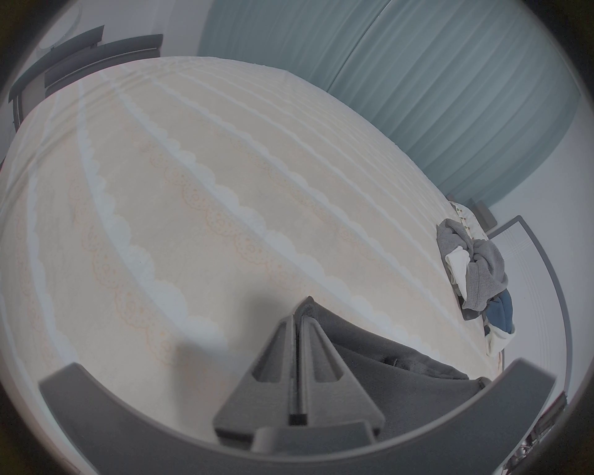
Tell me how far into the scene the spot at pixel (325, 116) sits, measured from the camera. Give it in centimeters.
It's 37 cm away.
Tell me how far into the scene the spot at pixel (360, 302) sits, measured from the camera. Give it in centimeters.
It's 12 cm away.
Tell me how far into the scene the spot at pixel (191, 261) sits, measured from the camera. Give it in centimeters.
It's 9 cm away.
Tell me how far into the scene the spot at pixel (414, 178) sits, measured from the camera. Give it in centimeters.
It's 50 cm away.
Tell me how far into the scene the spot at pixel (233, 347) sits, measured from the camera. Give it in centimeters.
It's 7 cm away.
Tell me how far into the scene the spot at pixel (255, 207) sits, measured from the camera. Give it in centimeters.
It's 12 cm away.
